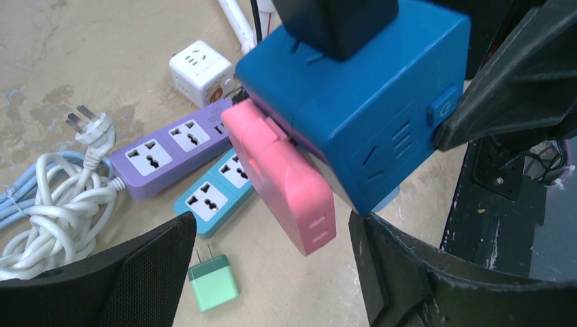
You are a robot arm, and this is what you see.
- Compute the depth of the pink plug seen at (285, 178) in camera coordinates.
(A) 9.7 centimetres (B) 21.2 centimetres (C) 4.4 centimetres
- A
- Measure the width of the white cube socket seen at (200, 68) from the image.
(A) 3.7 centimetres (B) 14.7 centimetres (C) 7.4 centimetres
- C
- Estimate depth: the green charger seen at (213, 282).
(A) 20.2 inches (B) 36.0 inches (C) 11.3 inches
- C
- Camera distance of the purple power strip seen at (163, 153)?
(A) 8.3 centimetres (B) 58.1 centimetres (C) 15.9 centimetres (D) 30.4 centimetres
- D
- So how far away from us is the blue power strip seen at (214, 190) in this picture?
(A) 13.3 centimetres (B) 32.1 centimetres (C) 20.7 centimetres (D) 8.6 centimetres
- B
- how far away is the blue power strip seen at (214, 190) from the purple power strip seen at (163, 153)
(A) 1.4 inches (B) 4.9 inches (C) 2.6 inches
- C
